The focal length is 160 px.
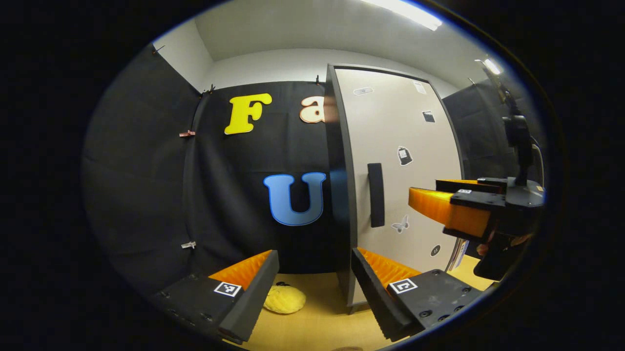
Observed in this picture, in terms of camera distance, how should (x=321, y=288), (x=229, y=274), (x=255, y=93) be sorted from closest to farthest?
(x=229, y=274) → (x=321, y=288) → (x=255, y=93)

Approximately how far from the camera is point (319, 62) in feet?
3.188

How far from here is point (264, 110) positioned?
83.7 cm

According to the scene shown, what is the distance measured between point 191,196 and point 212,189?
14.9cm

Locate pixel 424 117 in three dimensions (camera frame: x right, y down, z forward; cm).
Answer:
(32.0, -19.2, 32.6)

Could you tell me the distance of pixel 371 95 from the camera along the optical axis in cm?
34.4

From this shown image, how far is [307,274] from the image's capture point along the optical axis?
0.734 metres

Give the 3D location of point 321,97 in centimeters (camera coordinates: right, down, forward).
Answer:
(6.6, -60.5, 91.9)

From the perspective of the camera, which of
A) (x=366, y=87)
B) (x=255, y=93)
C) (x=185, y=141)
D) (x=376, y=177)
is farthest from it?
(x=255, y=93)

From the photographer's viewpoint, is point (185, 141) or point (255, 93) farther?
point (255, 93)

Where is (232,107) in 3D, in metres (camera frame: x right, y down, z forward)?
(-0.498, -0.500, 0.802)

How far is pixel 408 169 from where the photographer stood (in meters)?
0.319

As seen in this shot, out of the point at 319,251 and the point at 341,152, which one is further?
the point at 319,251

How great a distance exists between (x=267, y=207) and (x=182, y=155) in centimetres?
61.8

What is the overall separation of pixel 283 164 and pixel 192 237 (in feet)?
2.419

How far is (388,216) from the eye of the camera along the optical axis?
0.315m

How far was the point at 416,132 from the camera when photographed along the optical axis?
0.324 meters

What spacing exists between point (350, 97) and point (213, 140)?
789mm

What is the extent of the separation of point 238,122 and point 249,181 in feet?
1.328

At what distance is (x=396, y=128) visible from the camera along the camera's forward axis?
12.97 inches

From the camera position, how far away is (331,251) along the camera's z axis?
766 mm

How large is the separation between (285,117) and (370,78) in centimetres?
60.5
